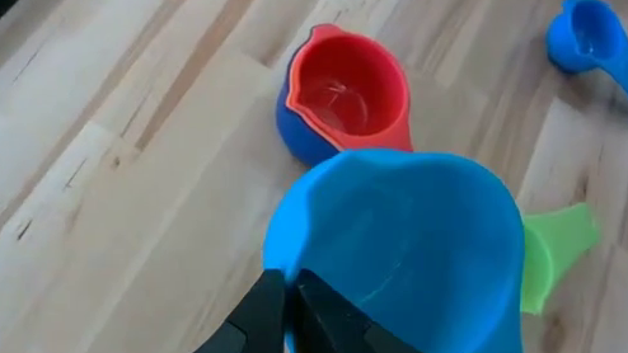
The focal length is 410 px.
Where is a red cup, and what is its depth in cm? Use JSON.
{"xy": [347, 98], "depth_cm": 30.6}
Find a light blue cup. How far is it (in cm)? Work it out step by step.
Pixel: (395, 221)
Edges: (302, 179), (519, 295)
Size in the image = √((519 − 302)² + (295 − 179)²) = 246 px
Real size ≈ 7.5 cm
Distance = focal length × real size / size in the image = 410 × 7.5 / 246 = 12.5 cm
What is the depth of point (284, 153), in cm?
30.9
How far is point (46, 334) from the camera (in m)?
0.25
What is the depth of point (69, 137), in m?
0.28
